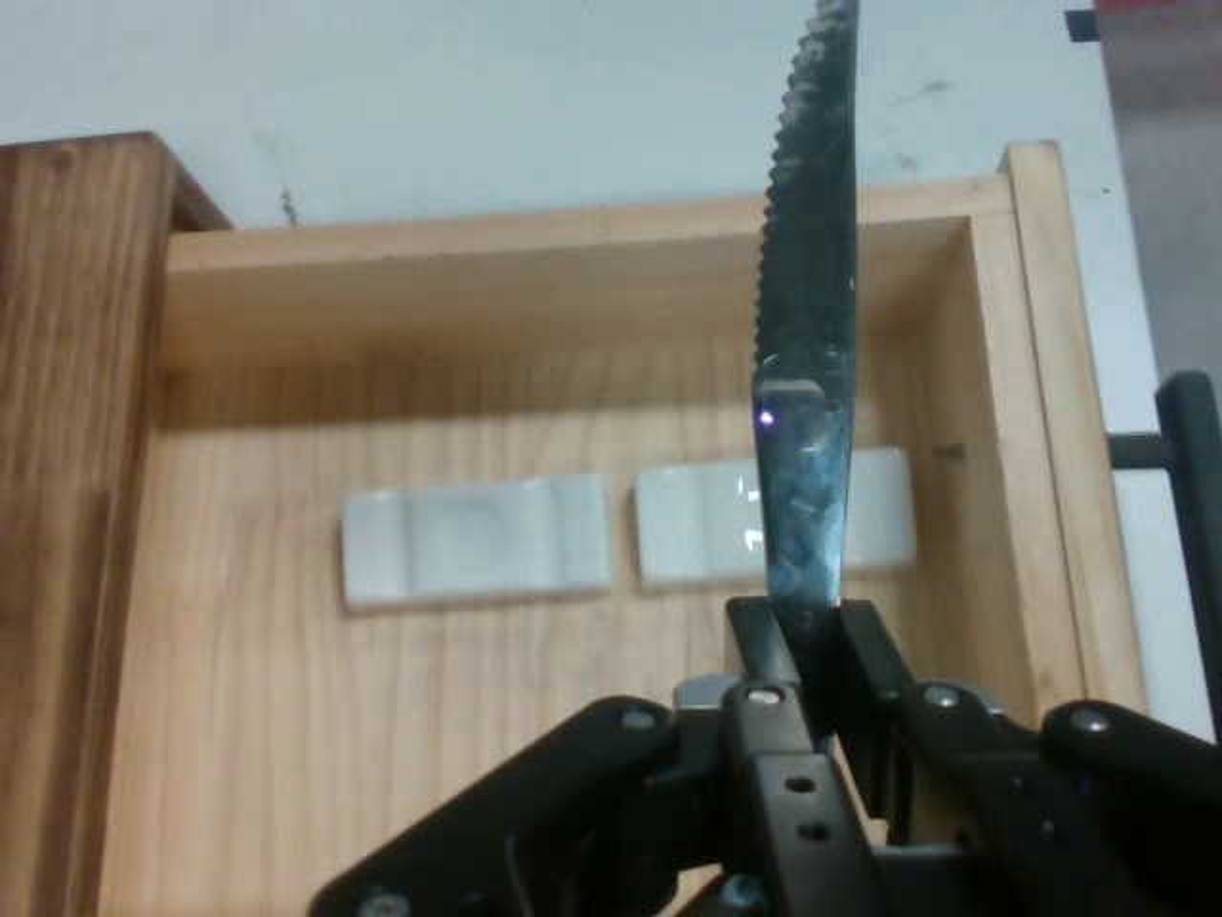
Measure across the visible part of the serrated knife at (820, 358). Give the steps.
Actual size ≈ 1.6 cm
Opposite edges: (755, 358), (856, 359)
Size in the image = sqrt((856 - 755)^2 + (359 - 358)^2) = 101 px
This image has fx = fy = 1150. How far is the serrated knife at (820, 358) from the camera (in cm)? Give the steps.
Depth = focal length * actual size / size in the image = 1150 * 1.6 / 101 = 18.2 cm
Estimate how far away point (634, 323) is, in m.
0.477
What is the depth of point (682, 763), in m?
0.134
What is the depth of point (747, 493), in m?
0.453
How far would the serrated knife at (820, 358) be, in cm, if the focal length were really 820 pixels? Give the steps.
Depth = focal length * actual size / size in the image = 820 * 1.6 / 101 = 13.0 cm
